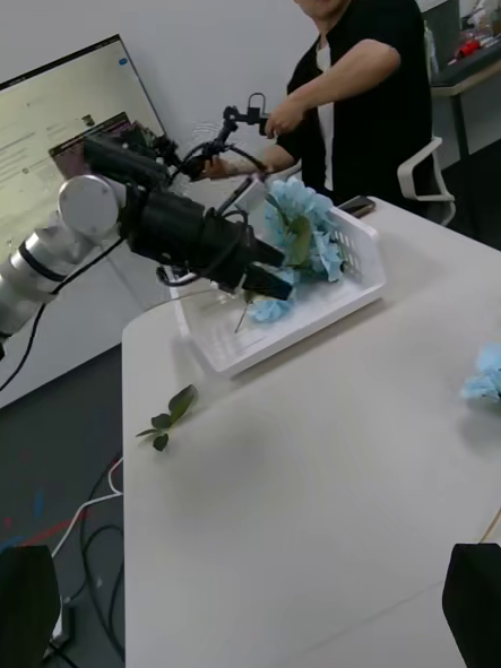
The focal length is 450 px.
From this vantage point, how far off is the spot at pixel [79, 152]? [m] 1.923m
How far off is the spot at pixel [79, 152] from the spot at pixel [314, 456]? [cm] 184.3cm
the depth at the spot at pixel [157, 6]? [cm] 199.2cm
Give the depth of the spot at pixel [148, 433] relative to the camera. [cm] 75.4cm
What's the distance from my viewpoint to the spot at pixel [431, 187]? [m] 1.508m
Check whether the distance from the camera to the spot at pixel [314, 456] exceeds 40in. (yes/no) no
